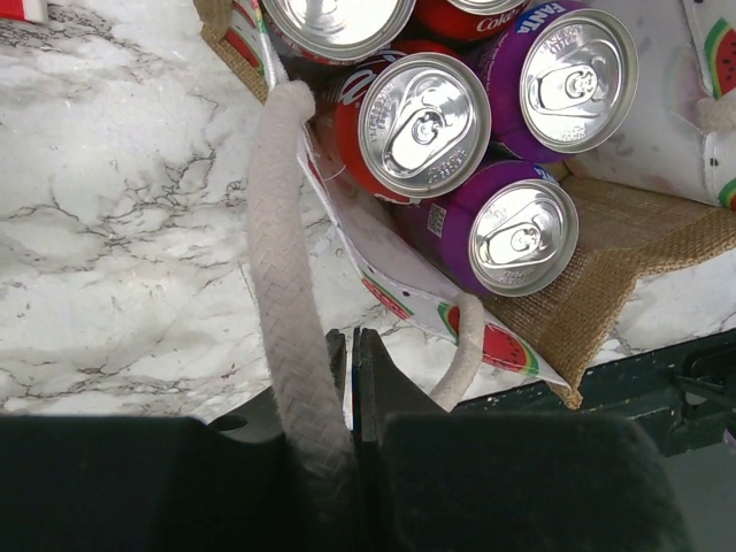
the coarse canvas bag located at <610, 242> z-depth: 0.21 m
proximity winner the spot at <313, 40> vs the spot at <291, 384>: the spot at <291, 384>
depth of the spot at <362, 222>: 0.20 m
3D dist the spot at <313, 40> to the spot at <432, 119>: 0.06 m
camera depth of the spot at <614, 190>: 0.26 m
